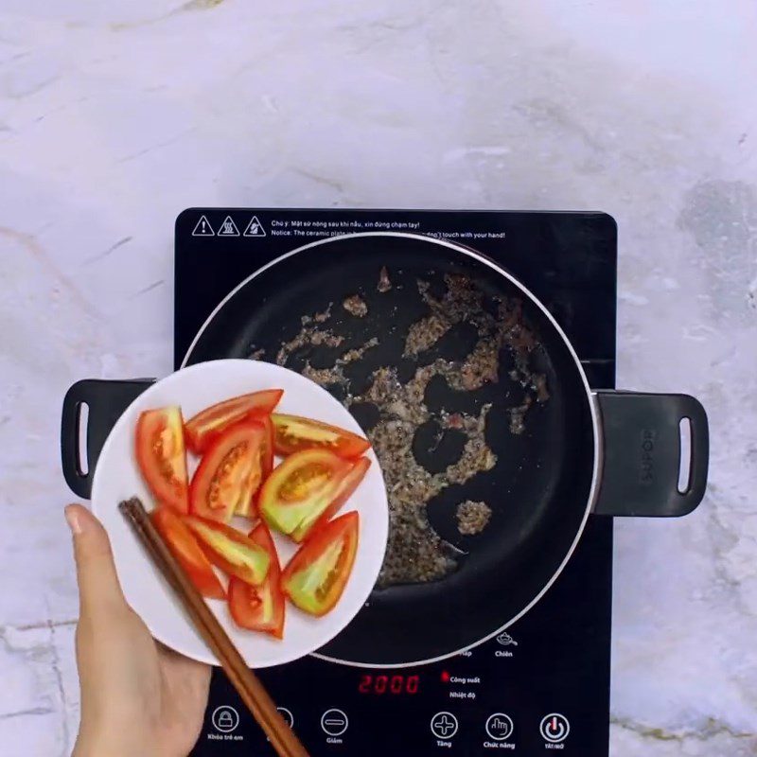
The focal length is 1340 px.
Measured from the camera, the black frying pan is 92 cm away.
Seen from the camera, the tomato wedge at 260,596 lies at a depth of 82 cm.
The white ceramic plate lies at roughly 82 cm from the camera.
